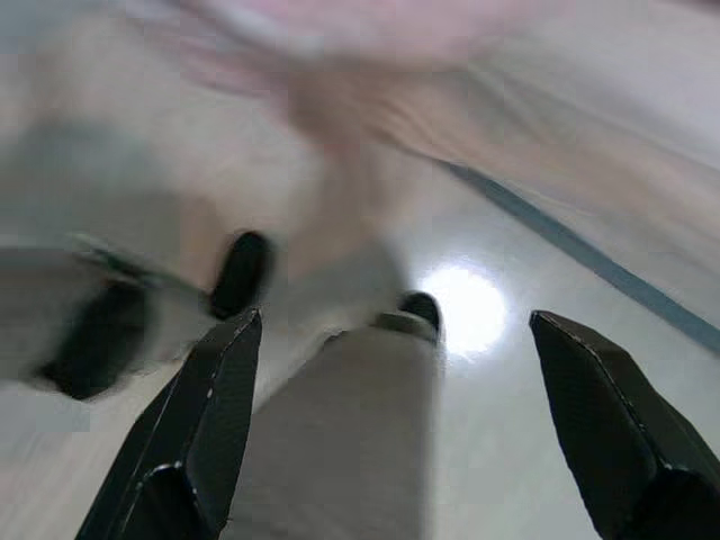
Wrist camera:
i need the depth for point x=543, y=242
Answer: About 22.1 inches.
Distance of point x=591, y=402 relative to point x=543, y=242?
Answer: About 20.4 inches.
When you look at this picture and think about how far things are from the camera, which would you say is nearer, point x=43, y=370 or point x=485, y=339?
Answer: Point x=43, y=370.
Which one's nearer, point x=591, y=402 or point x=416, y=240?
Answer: Point x=591, y=402.
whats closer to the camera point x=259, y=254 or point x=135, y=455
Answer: Point x=135, y=455.
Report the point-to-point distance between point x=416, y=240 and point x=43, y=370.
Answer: About 16.3 inches.
